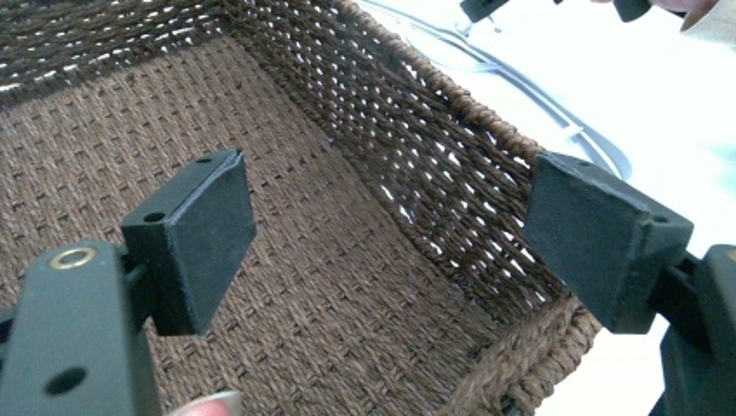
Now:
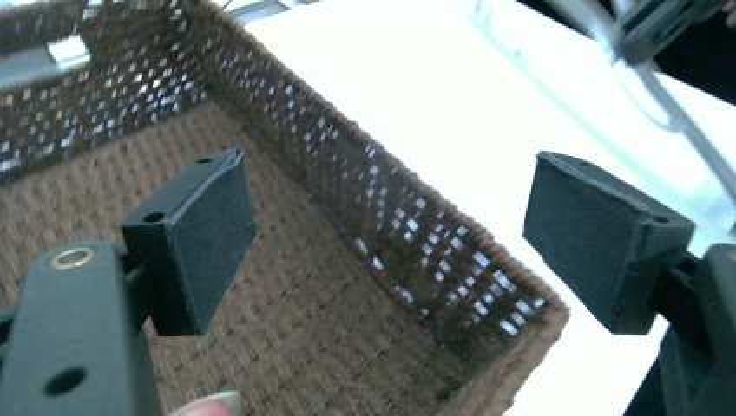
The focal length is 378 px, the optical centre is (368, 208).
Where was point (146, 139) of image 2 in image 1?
[156, 70]
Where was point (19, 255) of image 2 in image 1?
[17, 182]
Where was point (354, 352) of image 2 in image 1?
[378, 303]
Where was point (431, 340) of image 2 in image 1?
[460, 295]
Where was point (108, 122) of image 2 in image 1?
[114, 49]
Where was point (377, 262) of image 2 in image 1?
[404, 211]
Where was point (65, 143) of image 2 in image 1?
[67, 69]
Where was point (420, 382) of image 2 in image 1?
[449, 337]
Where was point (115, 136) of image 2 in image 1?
[122, 64]
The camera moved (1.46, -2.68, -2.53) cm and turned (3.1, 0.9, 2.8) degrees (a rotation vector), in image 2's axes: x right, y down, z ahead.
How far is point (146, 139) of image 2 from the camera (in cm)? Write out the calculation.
Same point in image 1: (156, 70)
Lens distortion: small
With the camera's turn undone = (156, 70) rotated by (-3.1, -0.9, -2.8) degrees = (146, 102)
Disparity in y = 102 − 139 = -37 px
Pixels from centre = 102 − 208 = -106 px
Depth = (focal length × move down − pixels from centre × move ahead) / disparity = (378 × (-2.68) − (-106) × (-2.53)) / (-37) = (-1013.04 − 268.18) / (-37) = -1281.22 / (-37) = 34.6 cm
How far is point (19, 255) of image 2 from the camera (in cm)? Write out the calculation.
Same point in image 1: (17, 182)
Lens distortion: small
With the camera's turn undone = (17, 182) rotated by (-3.1, -0.9, -2.8) degrees = (6, 220)
Disparity in y = 220 − 255 = -35 px
Pixels from centre = 220 − 208 = 12 px
Depth = (focal length × move down − pixels from centre × move ahead) / disparity = (378 × (-2.68) − 12 × (-2.53)) / (-35) = (-1013.04 − (-30.36)) / (-35) = -982.68 / (-35) = 28.1 cm
